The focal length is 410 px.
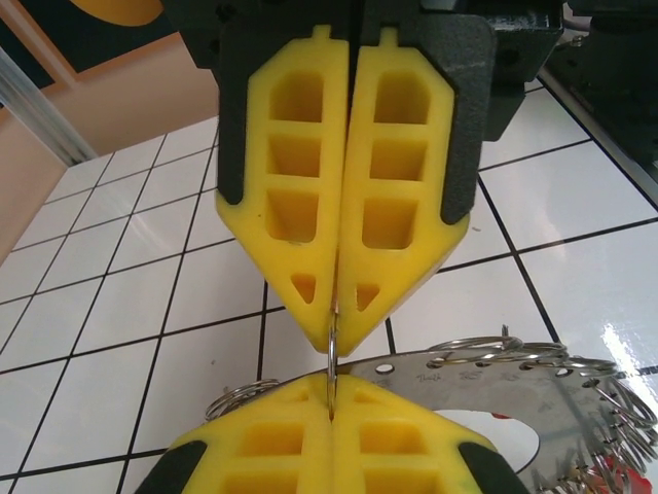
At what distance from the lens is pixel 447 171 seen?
0.079 metres

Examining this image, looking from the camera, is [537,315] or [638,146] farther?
[638,146]

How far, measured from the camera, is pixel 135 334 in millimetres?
369

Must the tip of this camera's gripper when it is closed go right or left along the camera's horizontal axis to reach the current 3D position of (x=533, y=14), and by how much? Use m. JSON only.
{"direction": "right", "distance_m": 0.051}

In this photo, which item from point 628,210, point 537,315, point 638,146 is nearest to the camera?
point 537,315

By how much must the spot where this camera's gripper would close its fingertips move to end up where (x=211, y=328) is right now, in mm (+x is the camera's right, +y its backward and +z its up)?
(-100, -251, -33)

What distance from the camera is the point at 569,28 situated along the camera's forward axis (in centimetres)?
45.0

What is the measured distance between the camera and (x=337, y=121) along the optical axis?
81mm

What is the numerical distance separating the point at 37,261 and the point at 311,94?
0.567m

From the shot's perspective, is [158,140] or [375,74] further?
[158,140]

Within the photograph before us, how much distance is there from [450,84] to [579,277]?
0.243 meters

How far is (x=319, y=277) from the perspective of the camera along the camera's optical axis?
8.3 cm

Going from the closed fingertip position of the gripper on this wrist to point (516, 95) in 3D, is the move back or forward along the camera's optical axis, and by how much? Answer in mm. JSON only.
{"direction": "forward", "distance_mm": 25}

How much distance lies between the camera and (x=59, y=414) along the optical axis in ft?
1.105

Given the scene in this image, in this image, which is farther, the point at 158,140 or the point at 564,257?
the point at 158,140

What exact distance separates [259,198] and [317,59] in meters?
0.030

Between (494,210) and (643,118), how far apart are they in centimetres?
14.5

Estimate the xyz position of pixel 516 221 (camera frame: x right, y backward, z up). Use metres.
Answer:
(0.147, -0.314, 0.021)

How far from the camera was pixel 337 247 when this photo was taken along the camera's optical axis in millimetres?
83

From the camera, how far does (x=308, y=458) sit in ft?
0.199

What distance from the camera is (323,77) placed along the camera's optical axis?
0.081 meters

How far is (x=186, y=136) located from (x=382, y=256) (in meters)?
0.604

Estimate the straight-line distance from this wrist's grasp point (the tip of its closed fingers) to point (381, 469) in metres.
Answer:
0.035

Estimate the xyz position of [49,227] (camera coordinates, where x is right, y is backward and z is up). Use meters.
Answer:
(-0.390, -0.566, 0.030)

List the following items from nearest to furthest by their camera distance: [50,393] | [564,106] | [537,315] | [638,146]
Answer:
1. [537,315]
2. [638,146]
3. [50,393]
4. [564,106]

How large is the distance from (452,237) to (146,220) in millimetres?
482

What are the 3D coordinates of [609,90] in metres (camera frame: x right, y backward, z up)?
(0.249, -0.355, 0.140)
